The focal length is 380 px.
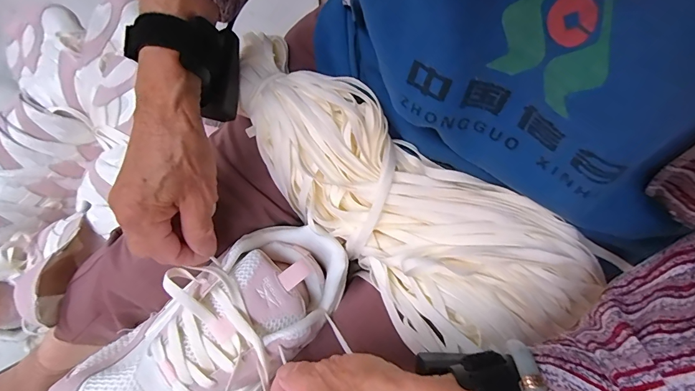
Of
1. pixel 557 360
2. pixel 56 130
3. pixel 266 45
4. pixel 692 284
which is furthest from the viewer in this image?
pixel 56 130

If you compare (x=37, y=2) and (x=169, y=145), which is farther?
(x=37, y=2)

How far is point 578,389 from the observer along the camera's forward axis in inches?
7.01

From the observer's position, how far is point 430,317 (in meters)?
0.286

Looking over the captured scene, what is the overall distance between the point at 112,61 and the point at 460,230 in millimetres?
531

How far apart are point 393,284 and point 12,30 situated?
100.6 cm

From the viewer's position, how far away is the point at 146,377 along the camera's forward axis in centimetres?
26.9

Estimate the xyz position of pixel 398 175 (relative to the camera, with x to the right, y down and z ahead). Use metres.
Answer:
(0.041, -0.016, 0.304)

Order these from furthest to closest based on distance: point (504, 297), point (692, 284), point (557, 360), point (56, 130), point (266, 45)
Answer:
point (56, 130)
point (266, 45)
point (504, 297)
point (692, 284)
point (557, 360)

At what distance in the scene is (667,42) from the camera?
0.160 m

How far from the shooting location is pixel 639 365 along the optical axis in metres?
0.178

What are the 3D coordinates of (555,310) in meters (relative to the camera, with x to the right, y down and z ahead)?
(0.157, 0.087, 0.284)

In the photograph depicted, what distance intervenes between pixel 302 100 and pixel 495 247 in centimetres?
19.1

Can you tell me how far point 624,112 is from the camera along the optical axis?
7.15 inches

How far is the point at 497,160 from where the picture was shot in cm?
26.7

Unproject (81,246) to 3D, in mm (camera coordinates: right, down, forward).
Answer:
(-370, 71, 523)

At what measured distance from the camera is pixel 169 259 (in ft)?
0.893

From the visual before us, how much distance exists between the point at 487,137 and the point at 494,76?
44mm

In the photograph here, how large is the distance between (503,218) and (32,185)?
661 mm

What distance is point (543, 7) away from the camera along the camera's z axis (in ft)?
0.648

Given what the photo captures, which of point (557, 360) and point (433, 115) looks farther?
point (433, 115)

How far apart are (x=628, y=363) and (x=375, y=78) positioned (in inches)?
10.10

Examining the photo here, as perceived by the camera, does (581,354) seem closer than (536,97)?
Yes
